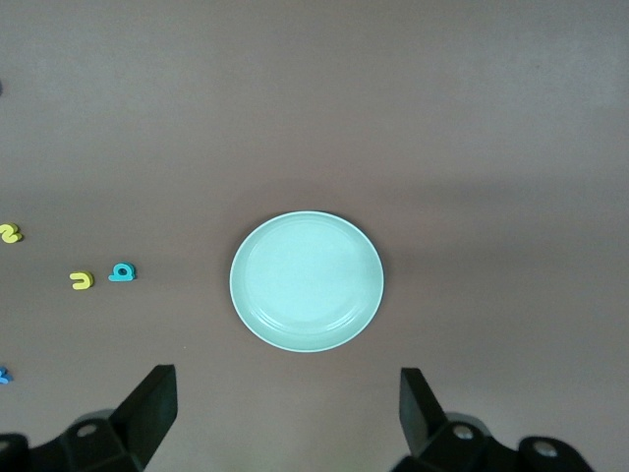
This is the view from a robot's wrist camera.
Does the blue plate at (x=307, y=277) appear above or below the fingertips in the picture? above
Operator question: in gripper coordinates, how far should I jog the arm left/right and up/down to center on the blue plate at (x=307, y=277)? right: 0.001 m and down: 0.034 m
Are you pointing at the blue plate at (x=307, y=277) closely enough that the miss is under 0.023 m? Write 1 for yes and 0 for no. 0
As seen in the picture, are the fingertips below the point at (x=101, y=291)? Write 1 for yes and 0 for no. 1
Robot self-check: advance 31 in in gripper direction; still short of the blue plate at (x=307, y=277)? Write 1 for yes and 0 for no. 0
